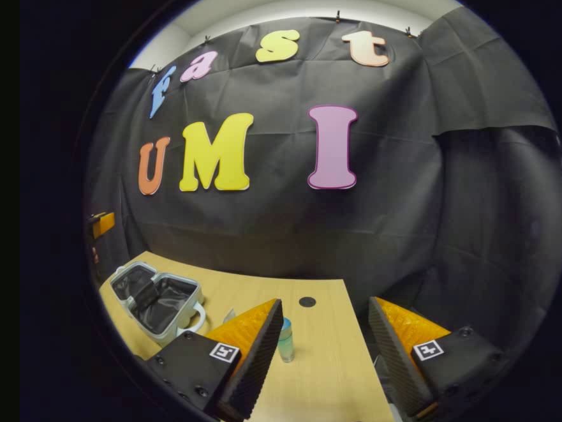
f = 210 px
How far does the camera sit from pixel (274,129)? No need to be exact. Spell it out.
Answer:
Twenty-eight inches
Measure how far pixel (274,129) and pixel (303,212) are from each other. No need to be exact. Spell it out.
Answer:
Fourteen inches
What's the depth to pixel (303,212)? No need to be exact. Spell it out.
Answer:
Twenty-nine inches
